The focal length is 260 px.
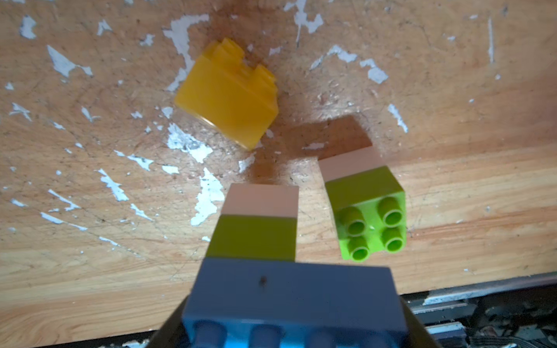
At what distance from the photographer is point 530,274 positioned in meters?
0.213

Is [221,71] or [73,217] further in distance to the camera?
[73,217]

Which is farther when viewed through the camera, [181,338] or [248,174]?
[248,174]

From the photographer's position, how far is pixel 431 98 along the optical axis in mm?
128

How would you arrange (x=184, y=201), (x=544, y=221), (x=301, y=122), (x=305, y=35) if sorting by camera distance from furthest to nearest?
(x=544, y=221)
(x=184, y=201)
(x=301, y=122)
(x=305, y=35)

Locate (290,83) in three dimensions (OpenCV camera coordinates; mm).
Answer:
(6, -40, 121)

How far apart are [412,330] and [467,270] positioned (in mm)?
172

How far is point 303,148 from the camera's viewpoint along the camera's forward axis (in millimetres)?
139

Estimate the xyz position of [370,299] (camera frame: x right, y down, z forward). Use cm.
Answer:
(2.6, 3.2, 7.3)

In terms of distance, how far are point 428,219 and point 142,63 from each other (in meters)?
0.185

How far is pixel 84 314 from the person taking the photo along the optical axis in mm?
200

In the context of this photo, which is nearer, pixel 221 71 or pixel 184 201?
pixel 221 71

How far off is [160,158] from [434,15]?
144mm

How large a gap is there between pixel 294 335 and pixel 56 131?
0.135m

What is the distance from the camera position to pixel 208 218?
0.160 m

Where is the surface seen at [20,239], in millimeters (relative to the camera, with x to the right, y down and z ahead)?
(-148, 35, 160)

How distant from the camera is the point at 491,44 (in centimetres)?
11.6

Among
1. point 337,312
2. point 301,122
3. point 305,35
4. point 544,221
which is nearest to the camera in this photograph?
point 337,312

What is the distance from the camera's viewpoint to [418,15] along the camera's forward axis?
0.108 m

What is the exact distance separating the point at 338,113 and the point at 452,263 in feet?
0.509

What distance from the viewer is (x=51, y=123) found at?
0.124 m

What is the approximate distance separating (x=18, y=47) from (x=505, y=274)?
333 mm

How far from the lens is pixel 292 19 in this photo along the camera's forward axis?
0.106 metres
